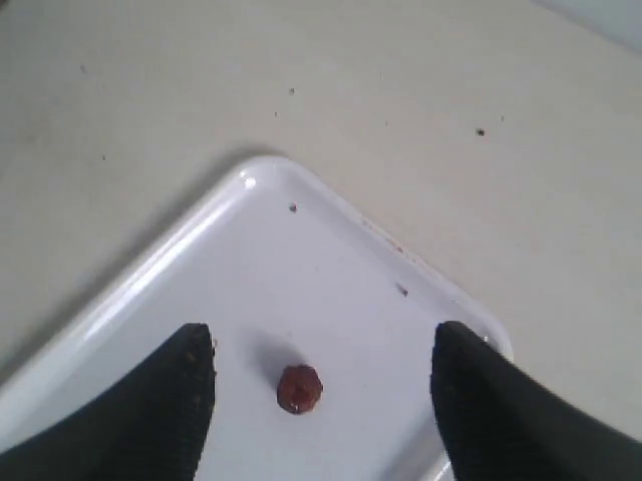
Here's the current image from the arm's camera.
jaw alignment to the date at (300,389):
0 in to the left, then 3 in down
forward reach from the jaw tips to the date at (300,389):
4 in
